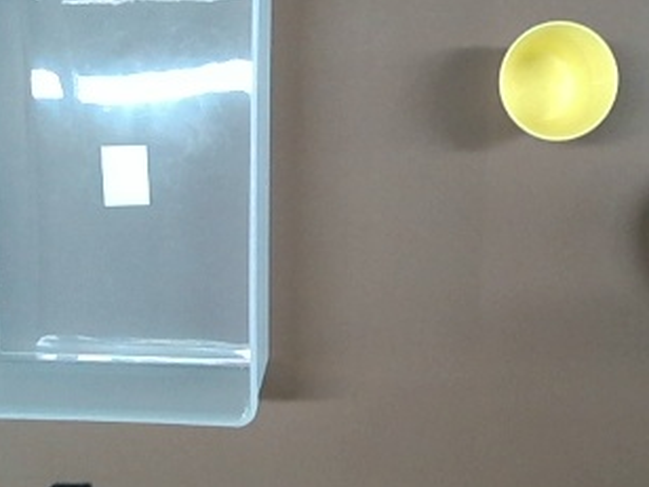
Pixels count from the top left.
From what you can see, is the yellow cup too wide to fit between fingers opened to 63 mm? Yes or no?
yes

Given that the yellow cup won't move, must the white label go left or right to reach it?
right

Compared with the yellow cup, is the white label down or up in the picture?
down

